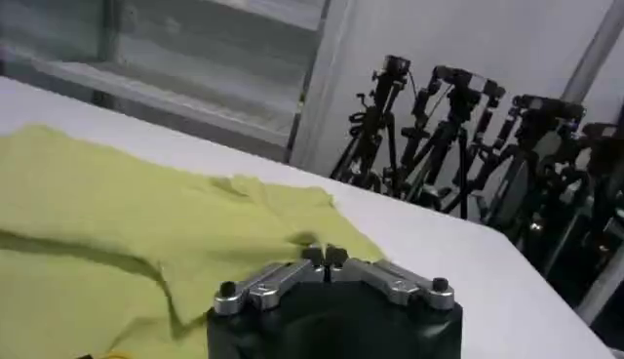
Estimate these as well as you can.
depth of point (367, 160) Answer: Estimated at 1.039 m.
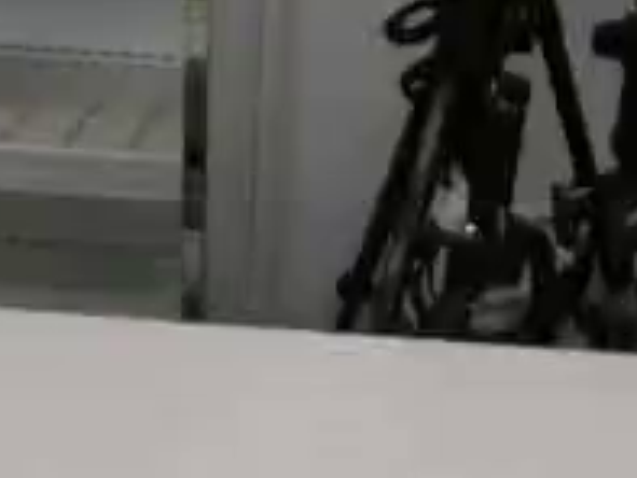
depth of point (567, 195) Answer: Estimated at 1.023 m.
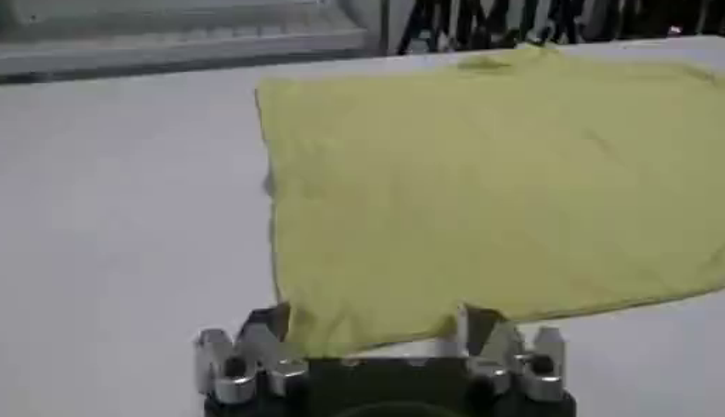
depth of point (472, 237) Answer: Estimated at 0.301 m.
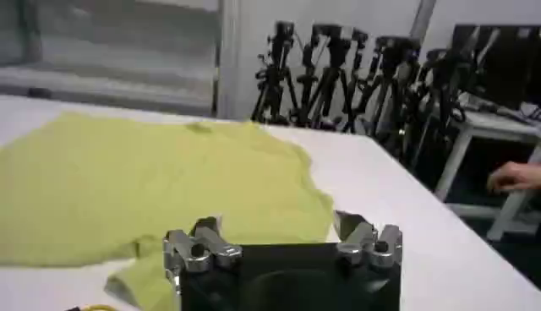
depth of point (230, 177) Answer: Estimated at 0.420 m.
